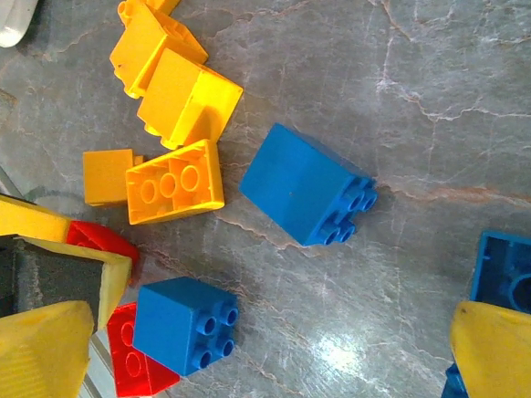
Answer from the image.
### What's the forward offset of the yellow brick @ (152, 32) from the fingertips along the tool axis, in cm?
13.1

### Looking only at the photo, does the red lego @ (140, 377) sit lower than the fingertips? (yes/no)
yes

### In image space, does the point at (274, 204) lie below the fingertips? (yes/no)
no

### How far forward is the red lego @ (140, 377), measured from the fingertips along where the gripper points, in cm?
5.6

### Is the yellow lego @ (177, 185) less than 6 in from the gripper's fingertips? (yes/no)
yes

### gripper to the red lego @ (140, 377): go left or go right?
left

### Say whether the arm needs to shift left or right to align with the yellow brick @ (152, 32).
left

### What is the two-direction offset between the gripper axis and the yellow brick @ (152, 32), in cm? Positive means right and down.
[-6.2, -6.3]

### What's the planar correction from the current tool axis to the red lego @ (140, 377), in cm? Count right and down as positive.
[-7.0, 10.3]

